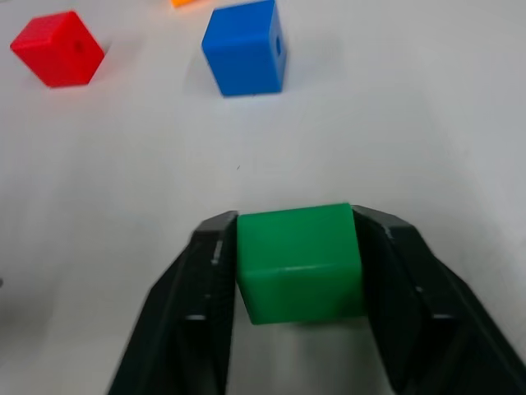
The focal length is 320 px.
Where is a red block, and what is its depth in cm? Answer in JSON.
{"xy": [55, 44], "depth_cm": 17.1}
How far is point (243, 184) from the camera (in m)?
0.130
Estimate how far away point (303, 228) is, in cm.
8.2
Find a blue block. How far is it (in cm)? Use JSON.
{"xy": [243, 45], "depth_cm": 13.4}
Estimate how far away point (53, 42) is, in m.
0.170
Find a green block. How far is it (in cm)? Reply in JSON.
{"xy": [298, 255], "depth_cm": 7.7}
